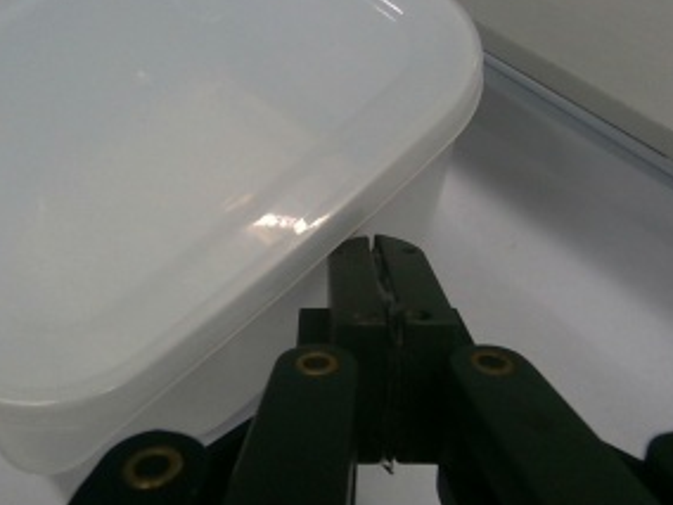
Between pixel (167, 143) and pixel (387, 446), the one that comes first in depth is pixel (387, 446).
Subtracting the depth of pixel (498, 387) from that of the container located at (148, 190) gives four inches.
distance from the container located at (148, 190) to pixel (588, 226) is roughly six inches
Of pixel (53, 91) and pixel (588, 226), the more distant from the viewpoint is pixel (53, 91).
